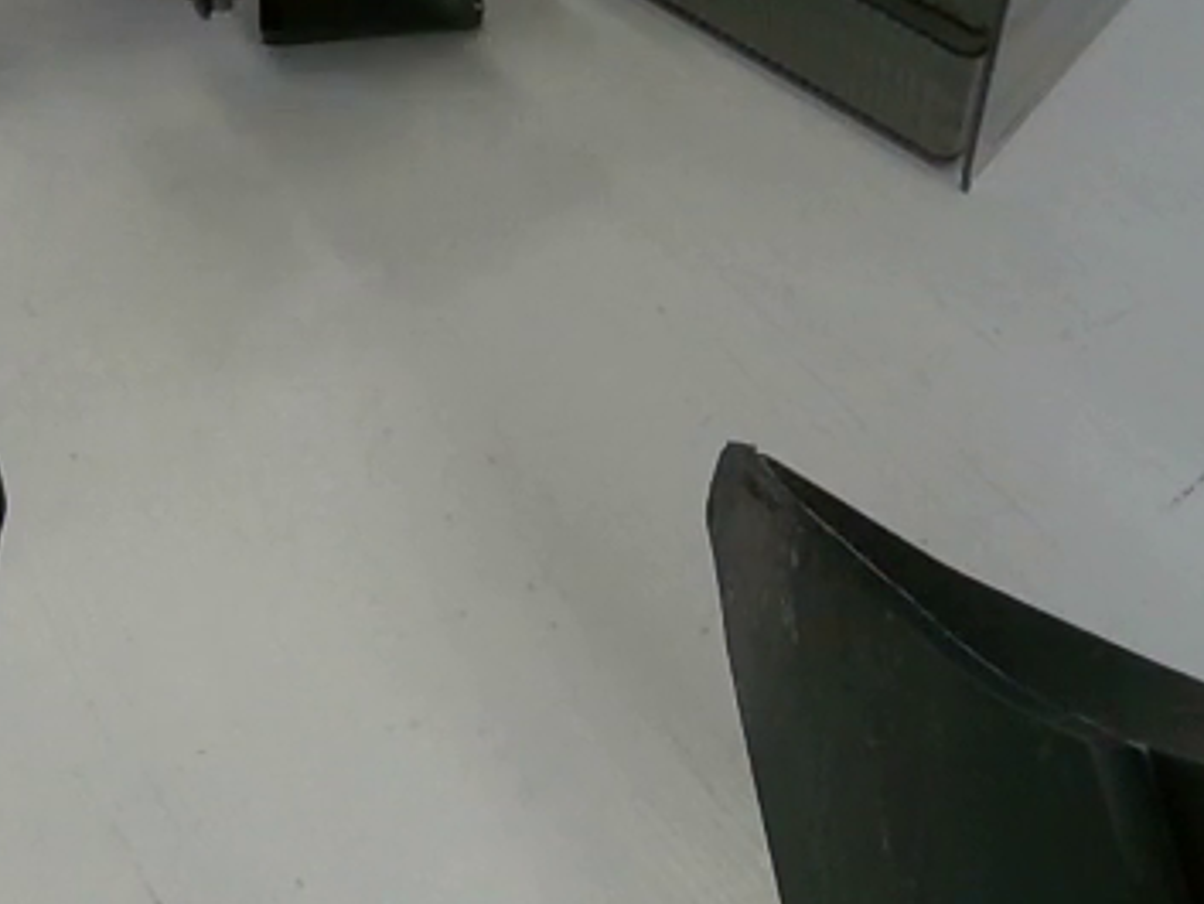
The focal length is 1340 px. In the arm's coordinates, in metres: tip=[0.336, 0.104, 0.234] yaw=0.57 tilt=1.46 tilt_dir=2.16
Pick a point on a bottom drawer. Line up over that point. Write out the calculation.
Bottom drawer: at (861, 52)
Where the gripper would land: (547, 868)
Error right in the image ≈ 0.107 m
Error up in the image ≈ 0.215 m
Image right, in the arm's axes = (cos(yaw), sin(yaw)) = (cos(0.57), sin(0.57)) = (0.842, 0.540)
Image up, in the arm's axes = (-sin(yaw), cos(yaw)) = (-0.540, 0.842)
Move = error right × image right + error up × image up = 0.107 × (0.842, 0.540) + 0.215 × (-0.540, 0.842) = (-0.026, 0.239) m
New position = tip + move = (0.336, 0.104) + (-0.026, 0.239) = (0.310, 0.343) m
Length of the move = √((-0.026)² + 0.239²) = 0.240 m
Lined up already (within 0.02 m)? 0.240 ≥ 0.02, so no
